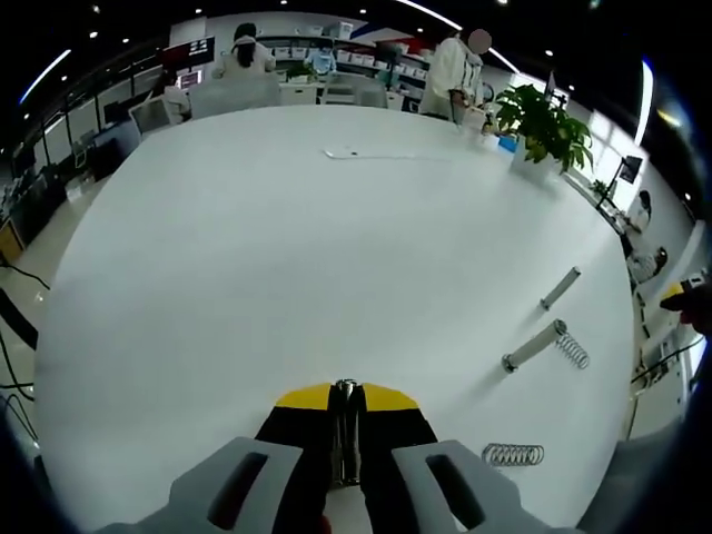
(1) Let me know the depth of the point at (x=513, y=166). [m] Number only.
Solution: 0.602
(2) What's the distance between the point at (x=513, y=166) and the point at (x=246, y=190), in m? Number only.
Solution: 0.821
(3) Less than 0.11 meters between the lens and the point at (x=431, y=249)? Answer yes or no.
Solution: No.
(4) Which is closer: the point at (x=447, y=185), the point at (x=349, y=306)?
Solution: point at (x=349, y=306)
